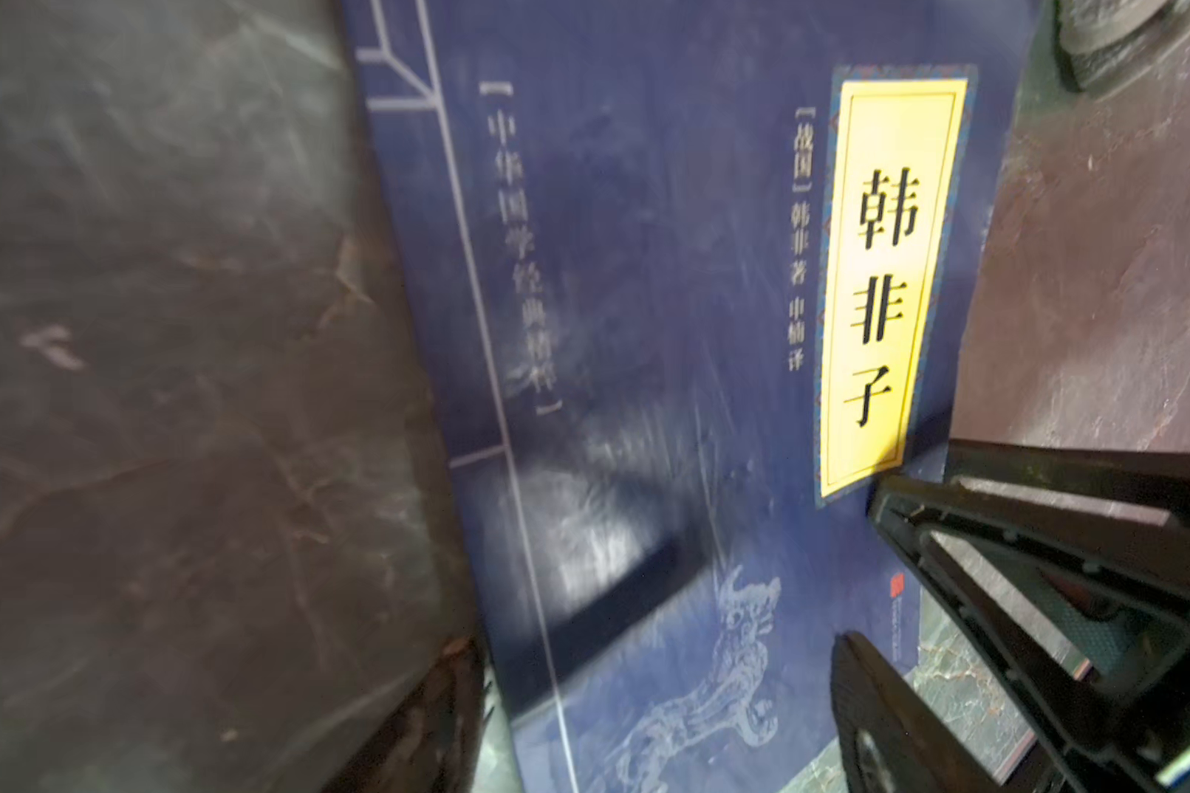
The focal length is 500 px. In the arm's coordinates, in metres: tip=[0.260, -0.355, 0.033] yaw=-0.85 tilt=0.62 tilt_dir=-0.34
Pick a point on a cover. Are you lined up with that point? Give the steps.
Cover: pixel (646, 284)
Spot straight below the gripper: (623, 617)
Gap right in the picture ~ 0.003 m
Gap up in the picture ~ 0.067 m
Picture right, in the arm's axes = (cos(yaw), sin(yaw)) = (cos(-0.85), sin(-0.85)) = (0.660, -0.751)
Picture up, in the arm's axes = (-sin(yaw), cos(yaw)) = (0.751, 0.660)
Move = gap right * picture right + gap up * picture up = 0.003 * (0.660, -0.751) + 0.067 * (0.751, 0.660) = (0.052, 0.042) m
Target = tip + move = (0.260, -0.355) + (0.052, 0.042) = (0.312, -0.313) m
Length of the move = sqrt(0.052**2 + 0.042**2) = 0.067 m
Lined up (within 0.02 m)? 0.067 >= 0.02, so no
